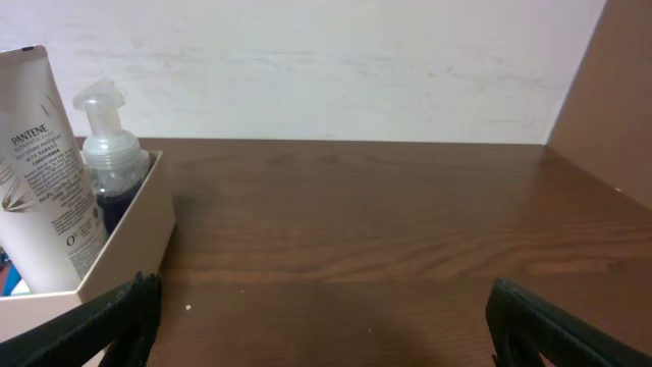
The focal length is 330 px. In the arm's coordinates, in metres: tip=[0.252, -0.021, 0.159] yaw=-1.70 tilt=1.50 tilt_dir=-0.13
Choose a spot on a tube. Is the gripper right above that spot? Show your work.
Tube: at (53, 232)
Where the gripper would land: below the image
Offset right in the image ≈ -0.156 m
Offset up in the image ≈ 0.084 m
Image right, in the arm's axes = (cos(yaw), sin(yaw)) = (cos(-1.70), sin(-1.70)) = (-0.129, -0.992)
Image up, in the arm's axes = (-sin(yaw), cos(yaw)) = (0.992, -0.129)
Move = offset right × image right + offset up × image up = -0.156 × (-0.129, -0.992) + 0.084 × (0.992, -0.129) = (0.103, 0.144) m
New position = tip + move = (0.252, -0.021) + (0.103, 0.144) = (0.355, 0.123) m
Length of the move = √(0.103² + 0.144²) = 0.177 m
Lined up (within 0.02 m)? 0.177 ≥ 0.02, so no
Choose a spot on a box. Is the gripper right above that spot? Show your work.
Box: at (137, 244)
Where the gripper would land: below the image
Offset right in the image ≈ -0.153 m
Offset up in the image ≈ 0.145 m
Image right, in the arm's axes = (cos(yaw), sin(yaw)) = (cos(-1.70), sin(-1.70)) = (-0.129, -0.992)
Image up, in the arm's axes = (-sin(yaw), cos(yaw)) = (0.992, -0.129)
Move = offset right × image right + offset up × image up = -0.153 × (-0.129, -0.992) + 0.145 × (0.992, -0.129) = (0.164, 0.133) m
New position = tip + move = (0.252, -0.021) + (0.164, 0.133) = (0.416, 0.112) m
Length of the move = √(0.164² + 0.133²) = 0.211 m
Lined up (within 0.02 m)? 0.211 ≥ 0.02, so no
